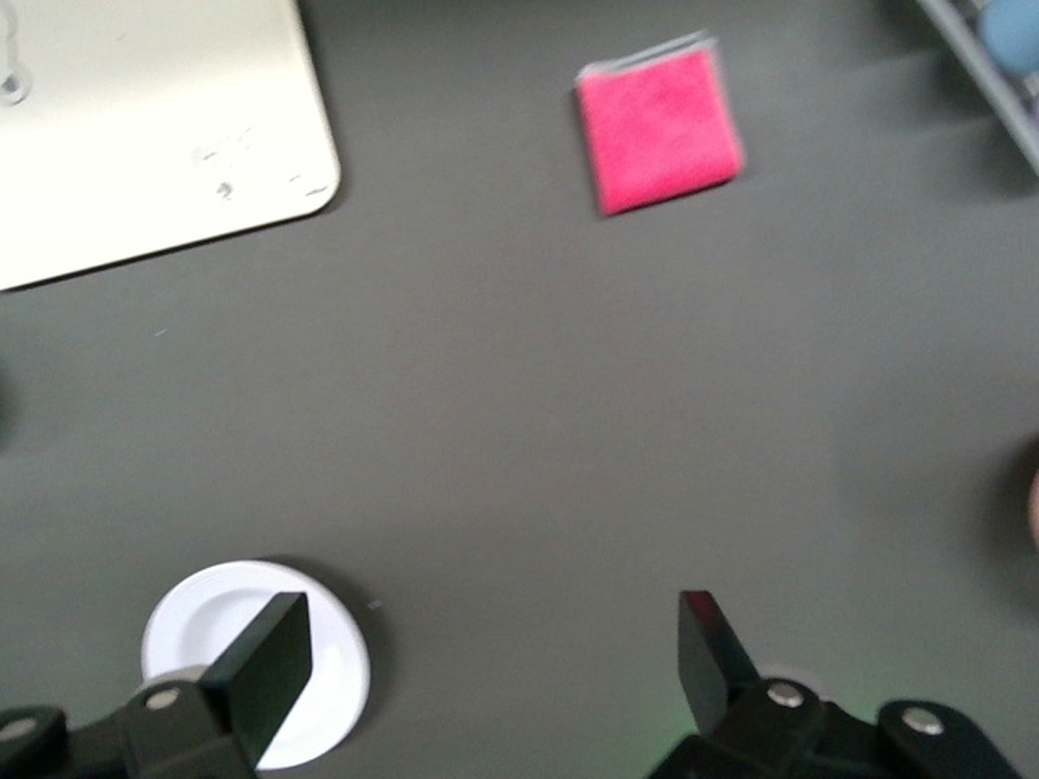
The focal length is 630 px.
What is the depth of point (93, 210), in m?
0.574
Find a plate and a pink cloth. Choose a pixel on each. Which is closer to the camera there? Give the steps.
Plate: at (206, 609), depth ≈ 61.4 cm
Pink cloth: at (661, 137), depth ≈ 53.1 cm
Compare the depths: 53.1 < 61.4
Closer: pink cloth
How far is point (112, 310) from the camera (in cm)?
59.2
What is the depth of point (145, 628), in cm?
64.8
